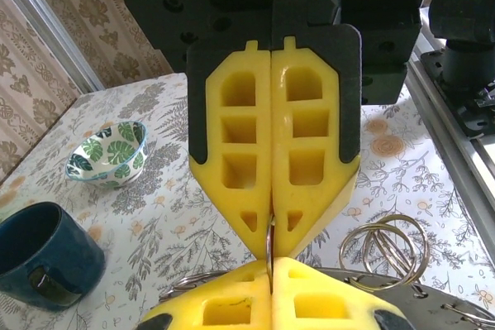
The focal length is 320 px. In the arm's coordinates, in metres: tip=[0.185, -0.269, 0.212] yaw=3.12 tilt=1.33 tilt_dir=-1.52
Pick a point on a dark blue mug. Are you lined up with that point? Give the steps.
Dark blue mug: pixel (52, 263)
Going straight down, the gripper lands at: (273, 276)
Error right in the picture ≈ -0.252 m
Error up in the picture ≈ 0.118 m
Picture right, in the arm's axes = (cos(yaw), sin(yaw)) = (cos(3.12), sin(3.12)) = (-1.000, 0.022)
Picture up, in the arm's axes = (-sin(yaw), cos(yaw)) = (-0.022, -1.000)
Move = error right · picture right + error up · picture up = -0.252 · (-1.000, 0.022) + 0.118 · (-0.022, -1.000) = (0.249, -0.124) m
Goal = tip + move = (0.185, -0.269) + (0.249, -0.124) = (0.434, -0.393) m
Length of the move = √(0.249² + (-0.124)²) = 0.278 m
Lined up (within 0.02 m)? 0.278 ≥ 0.02, so no
